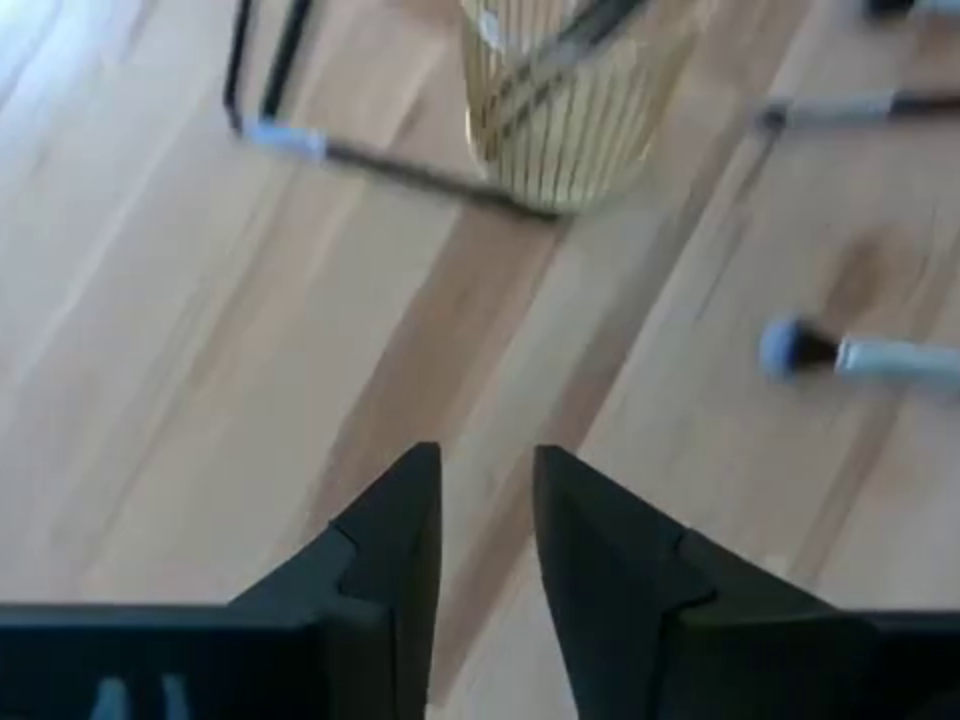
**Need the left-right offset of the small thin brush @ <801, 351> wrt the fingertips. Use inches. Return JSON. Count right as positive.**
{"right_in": 4.8}

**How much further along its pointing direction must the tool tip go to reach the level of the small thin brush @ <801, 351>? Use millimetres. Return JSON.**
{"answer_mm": 128}

